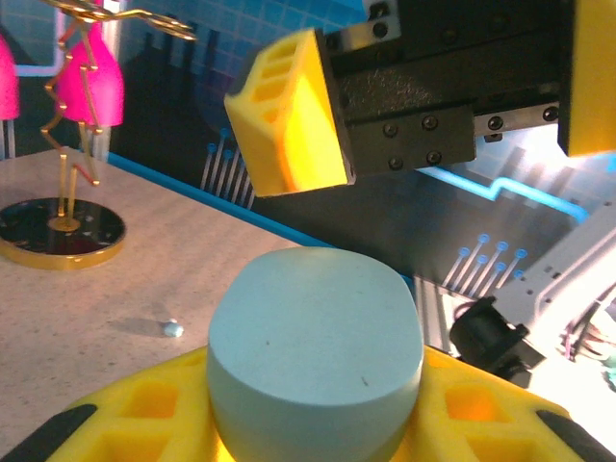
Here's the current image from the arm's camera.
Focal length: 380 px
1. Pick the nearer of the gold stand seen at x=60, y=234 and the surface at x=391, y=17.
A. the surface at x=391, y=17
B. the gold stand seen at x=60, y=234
A
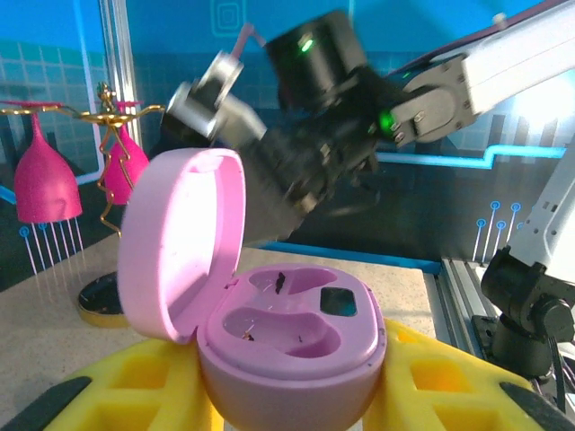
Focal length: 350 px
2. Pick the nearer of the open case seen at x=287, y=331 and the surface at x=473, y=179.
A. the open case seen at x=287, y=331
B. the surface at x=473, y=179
A
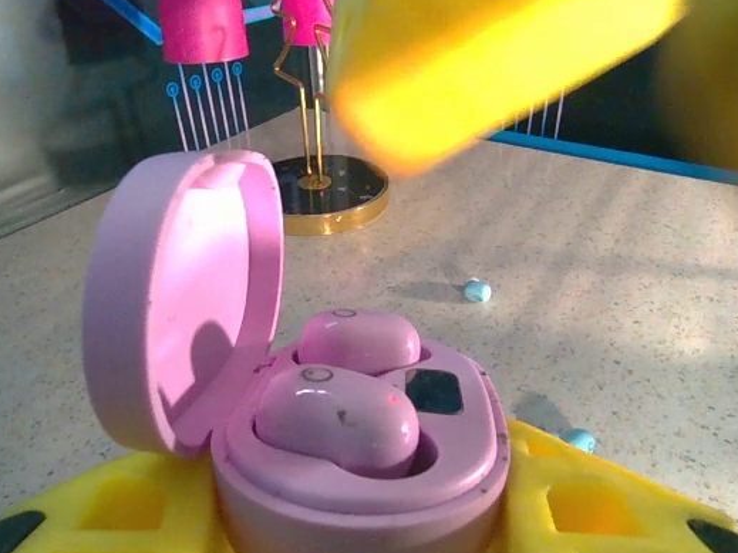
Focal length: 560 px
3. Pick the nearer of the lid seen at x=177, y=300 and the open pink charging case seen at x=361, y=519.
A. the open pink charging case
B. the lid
A
